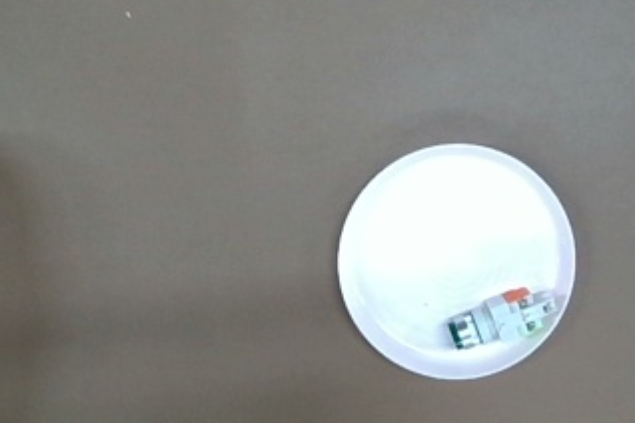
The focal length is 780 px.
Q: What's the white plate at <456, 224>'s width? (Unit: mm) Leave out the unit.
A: 185
